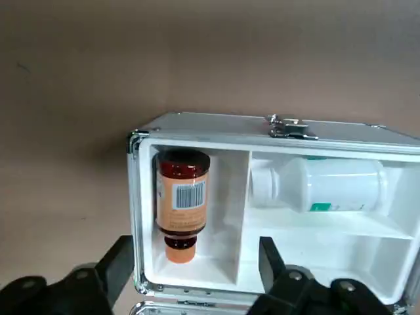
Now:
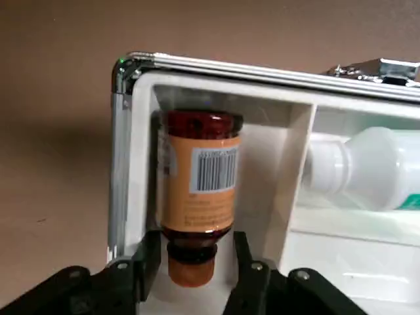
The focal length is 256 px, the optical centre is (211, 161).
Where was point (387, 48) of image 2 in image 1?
[331, 78]
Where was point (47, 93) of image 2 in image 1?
[79, 127]
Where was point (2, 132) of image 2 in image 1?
[49, 157]
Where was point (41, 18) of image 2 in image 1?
[70, 74]
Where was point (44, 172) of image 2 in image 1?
[82, 183]
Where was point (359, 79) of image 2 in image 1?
[275, 136]
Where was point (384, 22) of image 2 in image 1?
[328, 59]
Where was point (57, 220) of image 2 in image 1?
[93, 217]
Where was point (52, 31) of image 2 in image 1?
[79, 83]
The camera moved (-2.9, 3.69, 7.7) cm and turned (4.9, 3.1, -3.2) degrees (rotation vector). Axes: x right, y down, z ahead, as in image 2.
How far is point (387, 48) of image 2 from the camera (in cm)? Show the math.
Match in image 1: (331, 78)
Lens distortion: small
Without the rotation = (331, 78) rotated by (-4.9, -3.1, 3.2) degrees = (316, 109)
Parallax in x = 316 - 387 = -71 px
Pixels from centre = 316 - 211 = 105 px
Depth = (focal length * move right - pixels from centre * move ahead) / parallax = (256 * (-2.9) - 105 * 7.7) / (-71) = (-742.4 - 808.5) / (-71) = -1550.9 / (-71) = 21.8 cm
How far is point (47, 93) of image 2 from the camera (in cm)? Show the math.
Match in image 1: (79, 127)
Lens distortion: small
Without the rotation = (79, 127) rotated by (-4.9, -3.1, 3.2) degrees = (64, 141)
Parallax in y = 141 - 93 = 48 px
Pixels from centre = 141 - 161 = -20 px
Depth = (focal length * move down - pixels from centre * move ahead) / parallax = (256 * 3.69 - (-20) * 7.7) / 48 = (944.64 - (-154)) / 48 = 1098.64 / 48 = 22.9 cm
